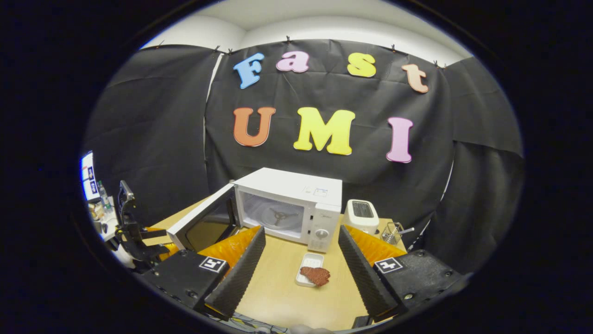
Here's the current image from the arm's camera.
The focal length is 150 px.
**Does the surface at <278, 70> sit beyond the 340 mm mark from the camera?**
yes

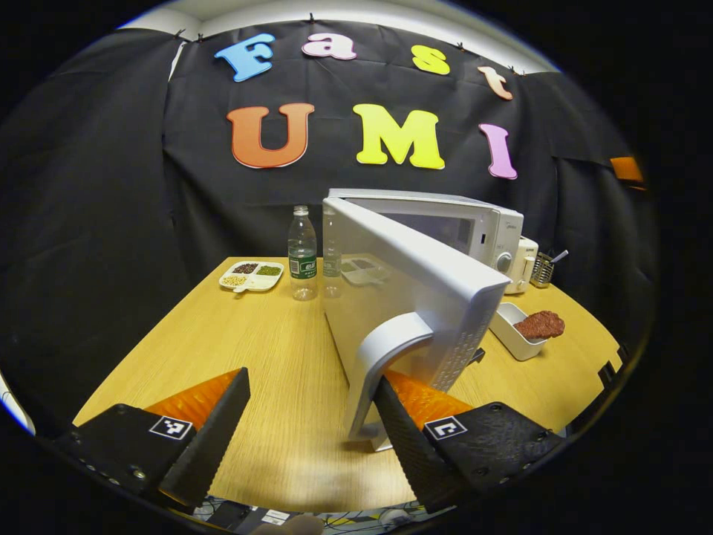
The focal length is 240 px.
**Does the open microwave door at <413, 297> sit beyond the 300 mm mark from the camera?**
no

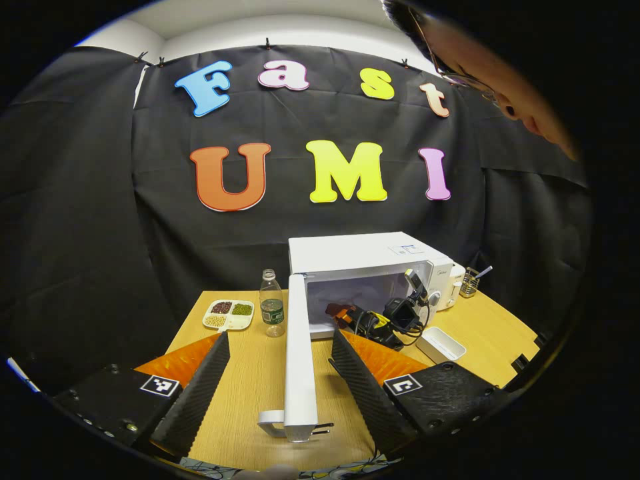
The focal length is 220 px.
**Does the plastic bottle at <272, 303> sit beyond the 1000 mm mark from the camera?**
no

